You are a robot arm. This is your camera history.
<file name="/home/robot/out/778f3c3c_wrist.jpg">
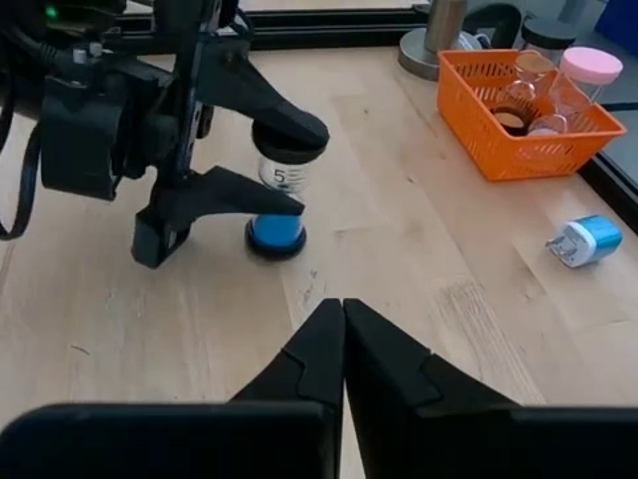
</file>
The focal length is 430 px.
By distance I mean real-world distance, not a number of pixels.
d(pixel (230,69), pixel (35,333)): 19.9 cm
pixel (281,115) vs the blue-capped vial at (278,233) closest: pixel (281,115)
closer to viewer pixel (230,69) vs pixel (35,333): pixel (230,69)
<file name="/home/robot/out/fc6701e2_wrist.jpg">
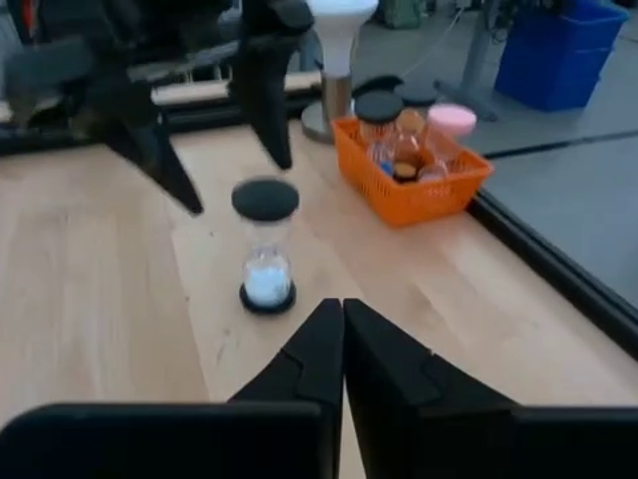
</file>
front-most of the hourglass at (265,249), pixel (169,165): pixel (169,165)
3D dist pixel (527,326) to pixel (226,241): 26.6 cm
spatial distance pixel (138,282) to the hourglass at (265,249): 12.2 cm
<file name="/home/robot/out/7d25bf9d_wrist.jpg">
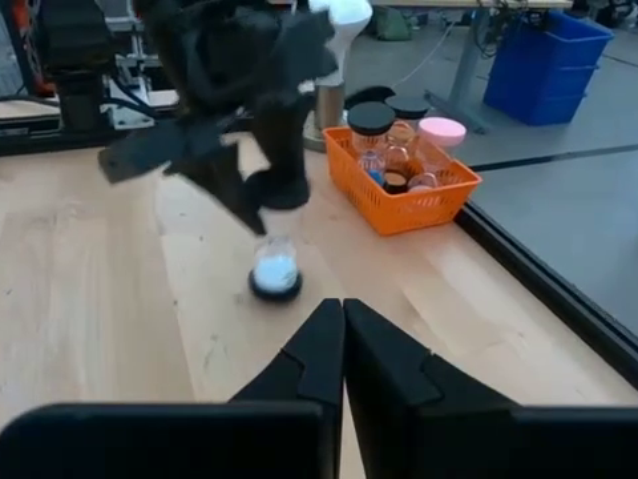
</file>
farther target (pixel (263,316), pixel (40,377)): pixel (263,316)
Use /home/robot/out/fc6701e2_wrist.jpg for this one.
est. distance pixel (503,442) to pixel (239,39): 27.6 cm
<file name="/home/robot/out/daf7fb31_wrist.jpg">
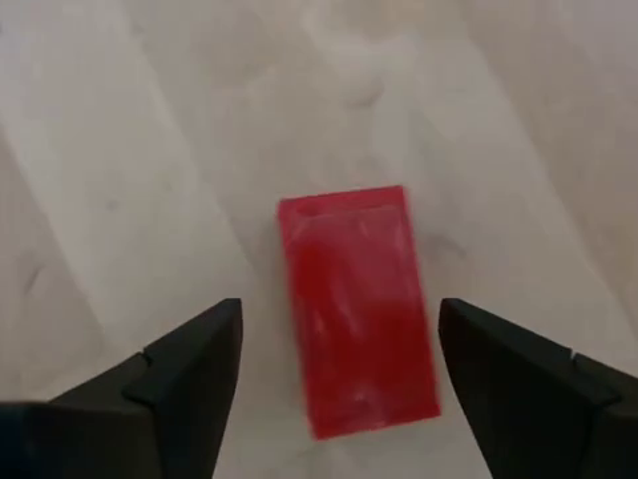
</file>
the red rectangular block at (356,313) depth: 11.0 cm
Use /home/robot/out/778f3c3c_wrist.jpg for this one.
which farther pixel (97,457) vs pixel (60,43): pixel (60,43)
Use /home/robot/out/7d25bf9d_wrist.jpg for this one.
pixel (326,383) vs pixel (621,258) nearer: pixel (326,383)
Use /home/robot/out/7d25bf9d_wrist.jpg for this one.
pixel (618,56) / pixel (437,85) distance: 234.4 cm
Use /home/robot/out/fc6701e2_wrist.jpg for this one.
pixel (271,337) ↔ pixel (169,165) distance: 15.4 cm
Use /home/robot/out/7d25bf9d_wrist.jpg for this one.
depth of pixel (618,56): 431.4 cm
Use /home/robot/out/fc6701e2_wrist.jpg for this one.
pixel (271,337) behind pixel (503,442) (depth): 28.4 cm
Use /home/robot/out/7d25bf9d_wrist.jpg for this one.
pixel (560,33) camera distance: 274.8 cm
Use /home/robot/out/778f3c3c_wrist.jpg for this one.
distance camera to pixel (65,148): 19.2 cm
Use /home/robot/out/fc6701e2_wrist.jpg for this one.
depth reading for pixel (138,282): 35.5 cm
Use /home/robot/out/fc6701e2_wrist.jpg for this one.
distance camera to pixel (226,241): 40.4 cm
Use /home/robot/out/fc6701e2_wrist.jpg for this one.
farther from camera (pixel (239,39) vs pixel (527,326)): pixel (527,326)
